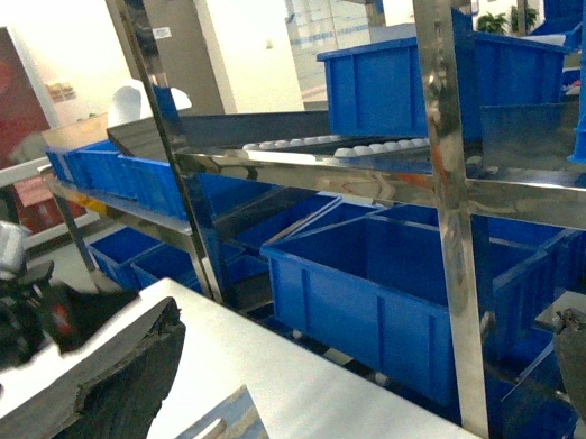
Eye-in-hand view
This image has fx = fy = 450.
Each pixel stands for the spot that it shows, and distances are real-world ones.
Query: Find the distance between the spot at pixel (80, 403) and the spot at pixel (351, 437).
Result: 609 mm
Query: Give the 3D distance separating the spot at pixel (135, 23) and the spot at pixel (167, 226).
Result: 495 mm
Query: distance from the spot at pixel (446, 351) to the spot at pixel (150, 79)?
Result: 715 mm
